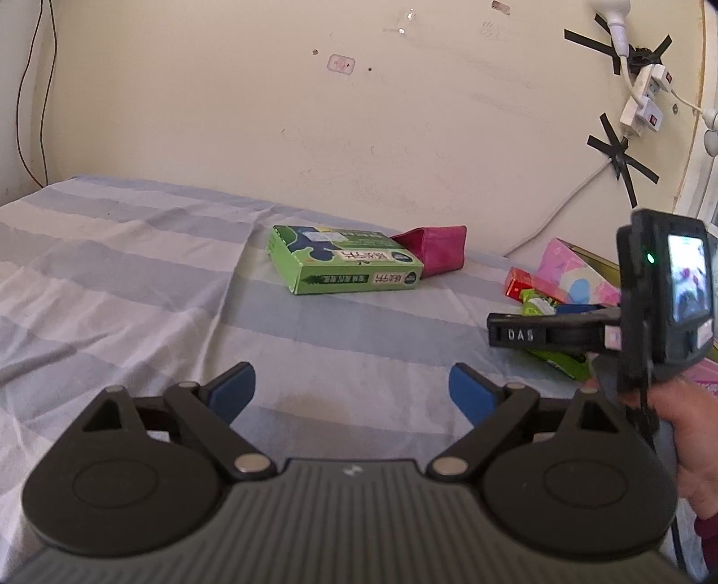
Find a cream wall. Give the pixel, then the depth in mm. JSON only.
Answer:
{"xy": [251, 112], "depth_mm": 396}

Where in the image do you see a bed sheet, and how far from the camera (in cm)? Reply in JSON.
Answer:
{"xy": [112, 279], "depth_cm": 20.4}

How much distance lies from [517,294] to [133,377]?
37.7 centimetres

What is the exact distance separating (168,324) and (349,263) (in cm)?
14.4

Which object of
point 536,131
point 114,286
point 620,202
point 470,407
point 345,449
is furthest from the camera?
point 620,202

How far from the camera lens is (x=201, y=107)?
38.4 cm

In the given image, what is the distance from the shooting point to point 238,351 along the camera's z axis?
18.6 cm

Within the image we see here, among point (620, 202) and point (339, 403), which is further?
point (620, 202)

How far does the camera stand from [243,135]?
0.412 m

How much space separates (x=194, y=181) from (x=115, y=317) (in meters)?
0.333

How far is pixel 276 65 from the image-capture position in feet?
1.191

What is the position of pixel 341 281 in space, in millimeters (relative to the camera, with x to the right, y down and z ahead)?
(-9, -8, 267)

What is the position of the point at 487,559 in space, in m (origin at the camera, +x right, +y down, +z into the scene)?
(0.020, 0.041, 0.035)

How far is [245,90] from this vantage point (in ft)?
1.242

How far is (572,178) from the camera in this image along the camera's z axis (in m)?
0.448

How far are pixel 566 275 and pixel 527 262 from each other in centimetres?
14.9

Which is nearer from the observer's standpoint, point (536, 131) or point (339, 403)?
point (339, 403)

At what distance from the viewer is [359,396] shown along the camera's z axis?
0.596 feet

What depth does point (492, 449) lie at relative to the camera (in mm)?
64

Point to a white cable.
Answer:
(557,210)
